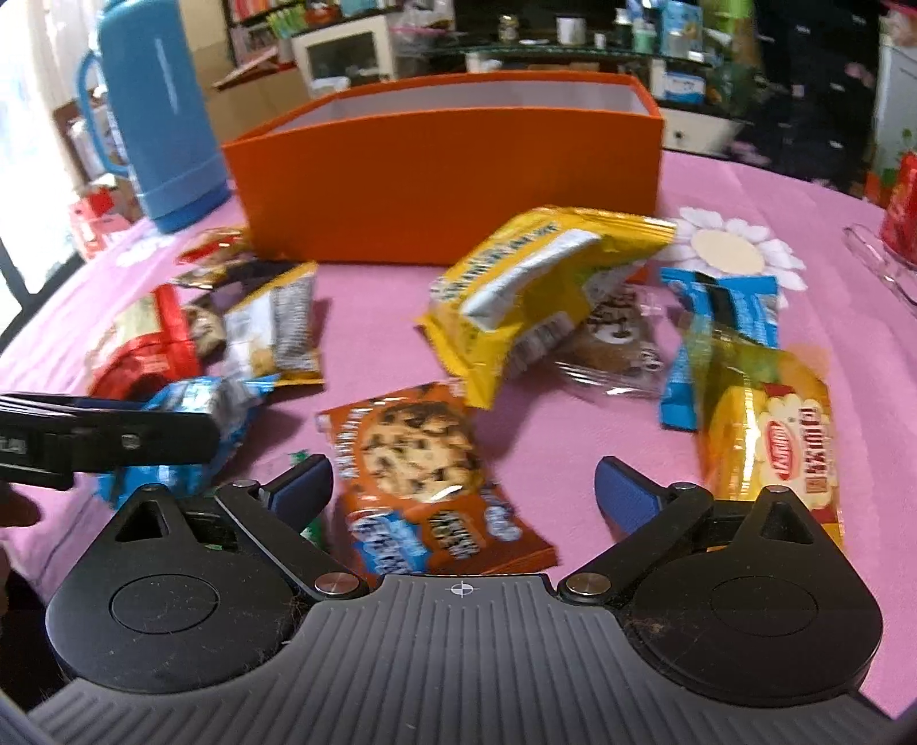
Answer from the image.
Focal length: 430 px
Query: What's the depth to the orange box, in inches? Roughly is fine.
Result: 9 inches
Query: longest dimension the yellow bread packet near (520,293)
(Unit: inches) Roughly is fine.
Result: 4 inches
